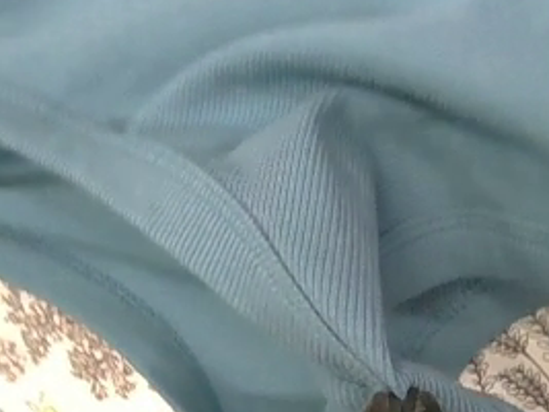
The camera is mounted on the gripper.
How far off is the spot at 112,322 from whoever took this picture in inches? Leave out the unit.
11

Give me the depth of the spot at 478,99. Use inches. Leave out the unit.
7

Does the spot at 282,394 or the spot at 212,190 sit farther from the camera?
spot at 282,394

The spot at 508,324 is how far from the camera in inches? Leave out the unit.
9

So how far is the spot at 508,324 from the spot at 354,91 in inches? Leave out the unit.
3

